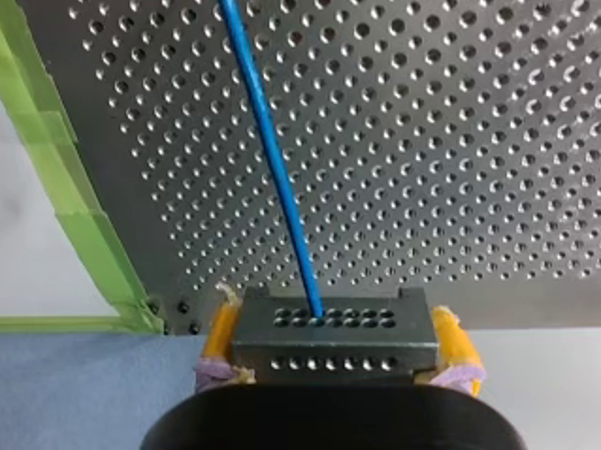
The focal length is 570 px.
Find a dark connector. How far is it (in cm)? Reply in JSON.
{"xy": [332, 356], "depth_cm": 11.2}
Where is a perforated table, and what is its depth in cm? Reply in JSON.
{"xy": [509, 140], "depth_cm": 37.1}
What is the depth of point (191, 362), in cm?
63.8
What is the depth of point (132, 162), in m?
0.41
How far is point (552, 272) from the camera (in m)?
0.45
